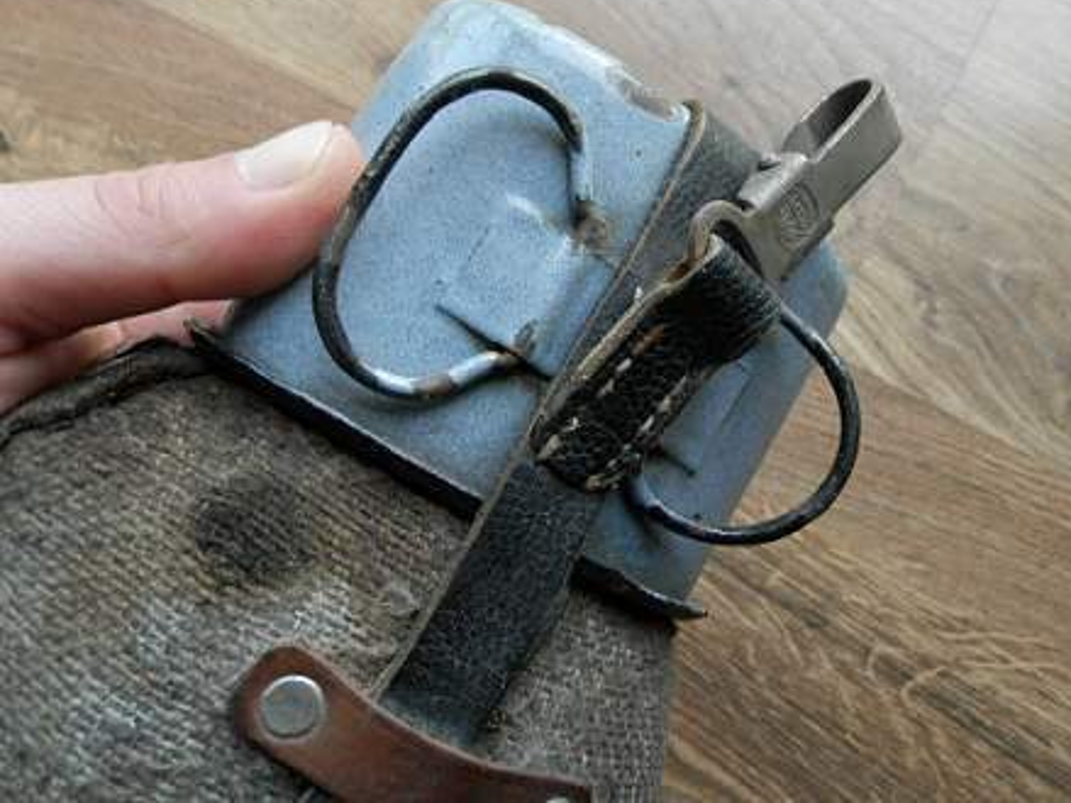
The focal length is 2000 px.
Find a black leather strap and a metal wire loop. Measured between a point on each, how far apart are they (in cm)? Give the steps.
Black leather strap: at (540, 501), depth ≈ 32.0 cm
Metal wire loop: at (374, 186), depth ≈ 32.8 cm
Difference across the image ≈ 5.8 cm
Depth difference = 32.8 - 32.0 = 0.8 cm
Total distance = √(difference across the image² + depth difference²) = √(5.8² + 0.8²) = 5.9 cm
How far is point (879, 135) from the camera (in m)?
0.36
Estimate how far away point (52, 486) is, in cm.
32.1
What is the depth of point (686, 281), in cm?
31.3
